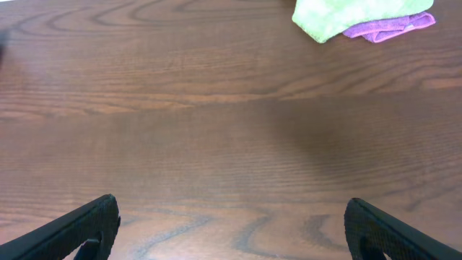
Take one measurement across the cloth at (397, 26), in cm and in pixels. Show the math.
Physical size ≈ 14.8 cm
Opposite edges: (348, 36), (435, 20)
Size in pixels = √((435 − 348)² + (36 − 20)²) = 88 px
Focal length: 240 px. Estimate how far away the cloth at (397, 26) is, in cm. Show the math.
Depth = focal length × physical size / size in pixels = 240 × 14.8 / 88 = 40.4 cm
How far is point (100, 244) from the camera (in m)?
0.084
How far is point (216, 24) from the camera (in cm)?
46.8
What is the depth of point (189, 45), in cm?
45.5
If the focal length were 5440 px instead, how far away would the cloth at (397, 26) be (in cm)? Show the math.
Depth = focal length × physical size / size in pixels = 5440 × 14.8 / 88 = 914.9 cm
